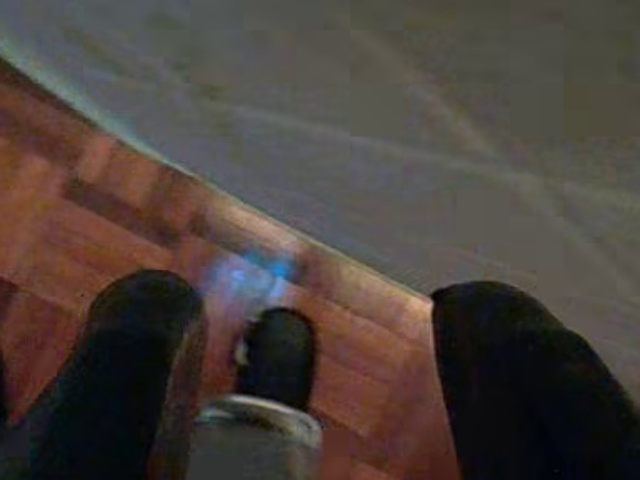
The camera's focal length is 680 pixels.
Question: How far away does the surface at (x=417, y=74) sit from the point where this was shot? (Unit: inches)
Answer: 5.3

Question: i need the depth for the surface at (x=445, y=347)
(Unit: inches)
Answer: 3.8

Question: How far is the surface at (x=567, y=454) from me, looking through this camera? (Unit: inches)
Answer: 2.6

